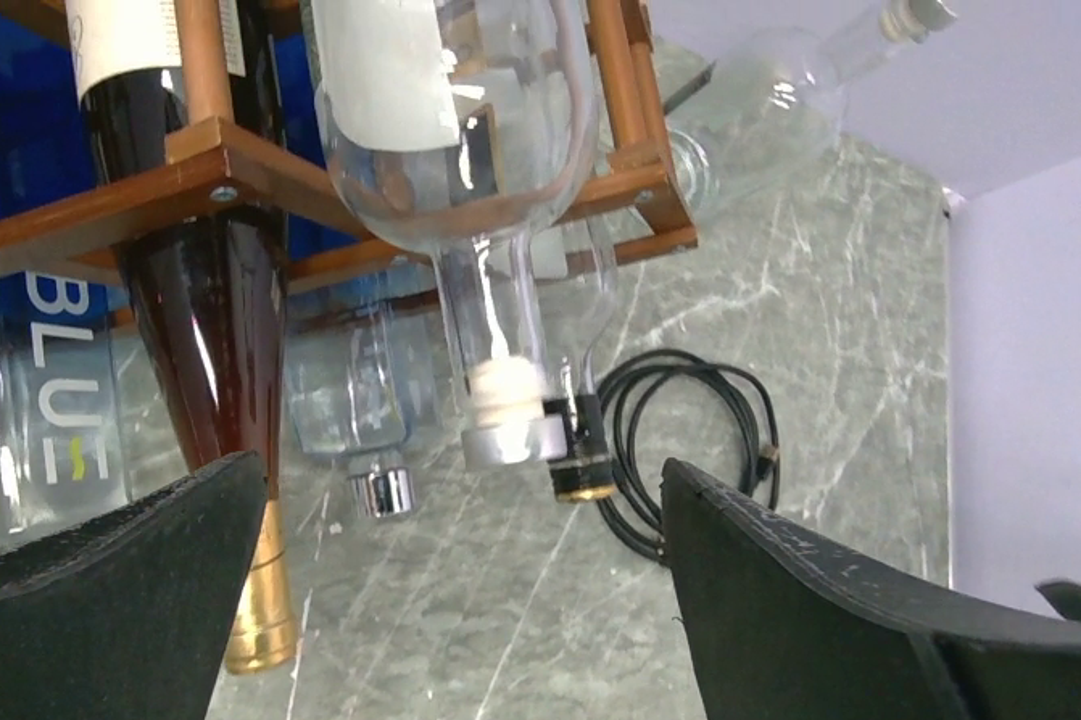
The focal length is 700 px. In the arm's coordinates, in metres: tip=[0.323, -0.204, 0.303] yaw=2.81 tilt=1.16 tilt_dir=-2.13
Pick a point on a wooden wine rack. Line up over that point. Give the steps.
Wooden wine rack: pixel (227, 168)
Where the gripper would land: (248, 513)
Gap right in the picture ≈ -0.049 m
Gap up in the picture ≈ 0.085 m
Picture right, in the arm's axes = (cos(yaw), sin(yaw)) = (cos(2.81), sin(2.81)) = (-0.946, 0.326)
Picture up, in the arm's axes = (-sin(yaw), cos(yaw)) = (-0.326, -0.946)
Move = gap right × picture right + gap up × picture up = -0.049 × (-0.946, 0.326) + 0.085 × (-0.326, -0.946) = (0.019, -0.096) m
Target = tip + move = (0.323, -0.204) + (0.019, -0.096) = (0.342, -0.300) m
Distance to move = √(0.019² + (-0.096)²) = 0.098 m
Lined up already (within 0.02 m)? 0.098 ≥ 0.02, so no
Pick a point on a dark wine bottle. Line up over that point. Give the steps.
Dark wine bottle: pixel (203, 266)
Where the gripper would land: (248, 513)
Gap right in the picture ≈ -0.049 m
Gap up in the picture ≈ 0.083 m
Picture right, in the arm's axes = (cos(yaw), sin(yaw)) = (cos(2.81), sin(2.81)) = (-0.946, 0.326)
Picture up, in the arm's axes = (-sin(yaw), cos(yaw)) = (-0.326, -0.946)
Move = gap right × picture right + gap up × picture up = -0.049 × (-0.946, 0.326) + 0.083 × (-0.326, -0.946) = (0.019, -0.094) m
Target = tip + move = (0.323, -0.204) + (0.019, -0.094) = (0.342, -0.298) m
Distance to move = √(0.019² + (-0.094)²) = 0.096 m
Lined up already (within 0.02 m)? 0.096 ≥ 0.02, so no
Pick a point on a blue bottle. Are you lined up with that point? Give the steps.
Blue bottle: pixel (5, 345)
Where the gripper would land: (248, 513)
Gap right in the picture ≈ -0.114 m
Gap up in the picture ≈ 0.058 m
Picture right, in the arm's axes = (cos(yaw), sin(yaw)) = (cos(2.81), sin(2.81)) = (-0.946, 0.326)
Picture up, in the arm's axes = (-sin(yaw), cos(yaw)) = (-0.326, -0.946)
Move = gap right × picture right + gap up × picture up = -0.114 × (-0.946, 0.326) + 0.058 × (-0.326, -0.946) = (0.089, -0.092) m
Target = tip + move = (0.323, -0.204) + (0.089, -0.092) = (0.412, -0.296) m
Distance to move = √(0.089² + (-0.092)²) = 0.128 m
Lined up (within 0.02 m)? 0.128 ≥ 0.02, so no
